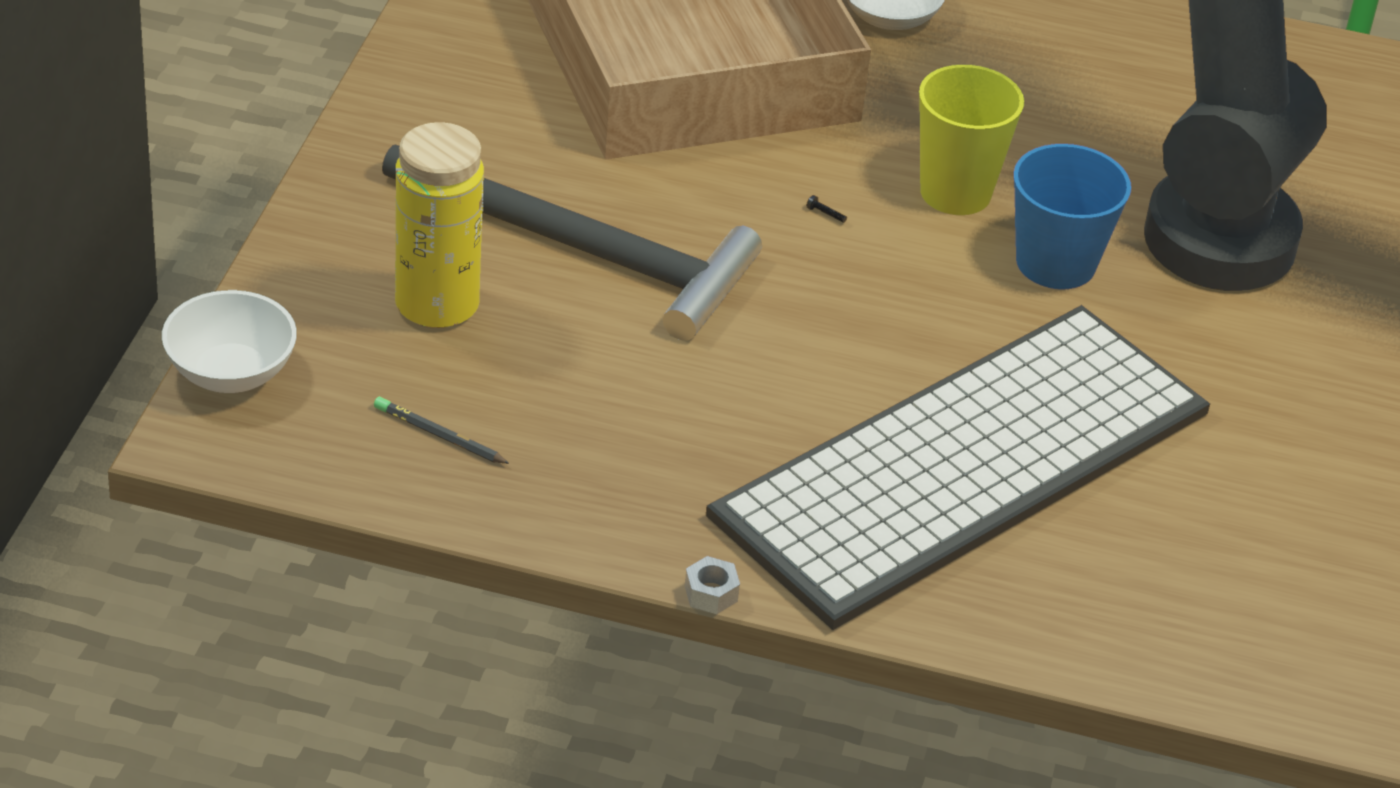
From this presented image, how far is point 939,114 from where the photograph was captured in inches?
92.17

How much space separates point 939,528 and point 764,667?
78.2 centimetres

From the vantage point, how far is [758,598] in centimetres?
203.0

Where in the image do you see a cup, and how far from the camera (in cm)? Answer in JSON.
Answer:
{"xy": [965, 135], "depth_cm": 227.6}

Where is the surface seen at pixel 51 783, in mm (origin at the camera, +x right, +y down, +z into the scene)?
(-560, 336, 2664)

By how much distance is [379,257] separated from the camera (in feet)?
7.399

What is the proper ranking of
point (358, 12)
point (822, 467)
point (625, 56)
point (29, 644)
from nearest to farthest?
point (822, 467), point (625, 56), point (29, 644), point (358, 12)

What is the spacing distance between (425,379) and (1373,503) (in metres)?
0.665

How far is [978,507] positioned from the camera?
2.084 m

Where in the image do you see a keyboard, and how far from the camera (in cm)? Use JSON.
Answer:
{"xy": [955, 465], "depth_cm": 211.4}

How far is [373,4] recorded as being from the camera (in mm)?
3536

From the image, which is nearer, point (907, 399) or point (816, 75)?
point (907, 399)

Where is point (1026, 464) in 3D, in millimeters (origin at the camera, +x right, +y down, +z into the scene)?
(224, 48, 2118)

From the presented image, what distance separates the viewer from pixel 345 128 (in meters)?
2.364

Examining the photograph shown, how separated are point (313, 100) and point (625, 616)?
148.6cm

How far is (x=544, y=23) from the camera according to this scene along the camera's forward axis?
97.06 inches

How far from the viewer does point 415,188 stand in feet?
6.943

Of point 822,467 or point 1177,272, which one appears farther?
point 1177,272

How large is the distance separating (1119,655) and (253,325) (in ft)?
2.120
